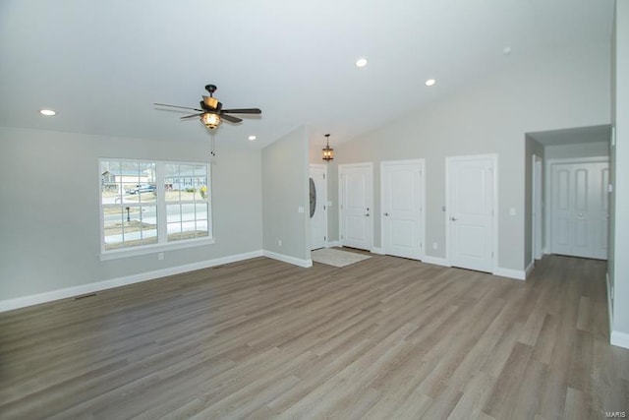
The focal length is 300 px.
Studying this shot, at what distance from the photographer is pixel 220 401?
87.8 inches

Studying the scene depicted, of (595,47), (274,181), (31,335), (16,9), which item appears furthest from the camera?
(274,181)

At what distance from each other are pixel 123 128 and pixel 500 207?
6.37 meters

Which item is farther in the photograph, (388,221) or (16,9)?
(388,221)

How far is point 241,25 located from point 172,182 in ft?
11.9

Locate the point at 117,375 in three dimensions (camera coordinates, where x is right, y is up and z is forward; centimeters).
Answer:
(-170, -142, 258)

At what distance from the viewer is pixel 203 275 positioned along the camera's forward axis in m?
5.52

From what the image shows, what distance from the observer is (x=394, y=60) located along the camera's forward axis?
13.4ft

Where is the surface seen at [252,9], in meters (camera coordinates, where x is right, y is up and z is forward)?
(-0.58, 1.87, 2.80)

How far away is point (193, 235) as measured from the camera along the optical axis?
6.04 meters

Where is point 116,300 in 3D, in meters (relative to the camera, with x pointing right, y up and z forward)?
(-2.88, -1.31, 4.36)

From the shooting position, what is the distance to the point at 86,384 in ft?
8.13

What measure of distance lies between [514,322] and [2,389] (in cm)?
498

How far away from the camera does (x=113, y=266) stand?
4.94 metres

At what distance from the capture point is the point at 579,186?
20.9ft

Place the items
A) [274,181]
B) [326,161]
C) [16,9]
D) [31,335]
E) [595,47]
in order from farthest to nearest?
[326,161]
[274,181]
[595,47]
[31,335]
[16,9]

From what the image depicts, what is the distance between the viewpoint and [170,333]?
333 centimetres

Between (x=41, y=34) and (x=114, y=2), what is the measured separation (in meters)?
0.80

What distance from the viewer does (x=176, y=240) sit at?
5.77m

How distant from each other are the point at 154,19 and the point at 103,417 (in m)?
3.21

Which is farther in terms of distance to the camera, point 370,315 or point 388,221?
point 388,221

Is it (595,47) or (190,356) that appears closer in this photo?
(190,356)

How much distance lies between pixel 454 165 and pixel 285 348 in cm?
461
